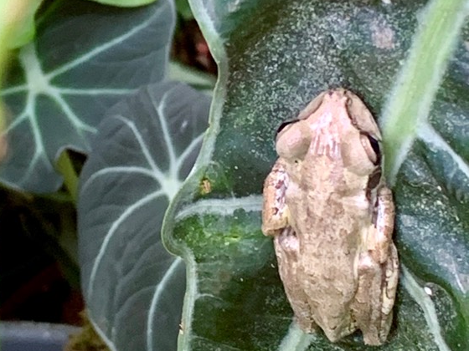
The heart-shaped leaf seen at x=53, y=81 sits 234 mm from the camera.
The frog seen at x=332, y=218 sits 161 mm from the camera.
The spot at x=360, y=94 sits 154 mm from the camera.
